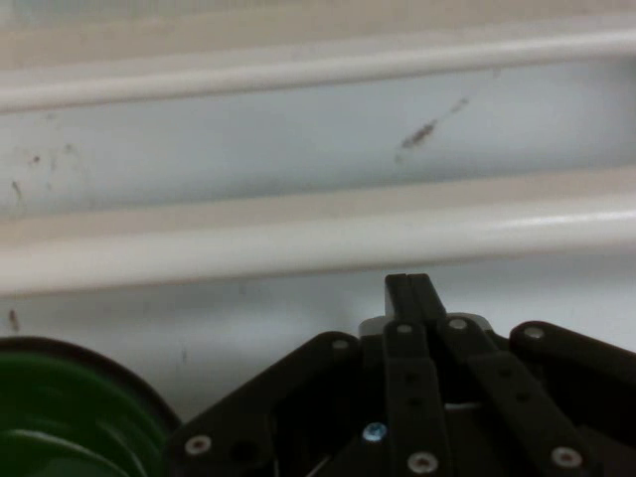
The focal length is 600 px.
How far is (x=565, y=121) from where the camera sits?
29.4 centimetres

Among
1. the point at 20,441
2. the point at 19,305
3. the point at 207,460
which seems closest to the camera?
the point at 207,460

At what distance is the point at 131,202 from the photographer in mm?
293

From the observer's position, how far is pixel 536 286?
272 mm

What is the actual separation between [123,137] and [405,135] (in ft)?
0.465

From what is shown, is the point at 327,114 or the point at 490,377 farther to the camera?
the point at 327,114

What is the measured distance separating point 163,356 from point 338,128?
0.452 ft

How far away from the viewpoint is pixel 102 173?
29.9 cm

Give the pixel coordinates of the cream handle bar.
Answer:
(299,249)

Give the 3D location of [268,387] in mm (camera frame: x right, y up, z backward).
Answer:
(-10, -31, -123)

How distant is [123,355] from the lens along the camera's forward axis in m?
0.270

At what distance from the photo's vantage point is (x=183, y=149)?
0.302m

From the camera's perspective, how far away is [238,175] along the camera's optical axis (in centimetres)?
29.6

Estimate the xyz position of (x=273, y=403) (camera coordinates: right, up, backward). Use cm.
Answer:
(-0.9, -3.2, -11.7)

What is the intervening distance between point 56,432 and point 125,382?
56 mm

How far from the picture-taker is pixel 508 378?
0.116 metres

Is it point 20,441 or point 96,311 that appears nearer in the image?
point 20,441

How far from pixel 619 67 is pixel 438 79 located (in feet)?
0.289
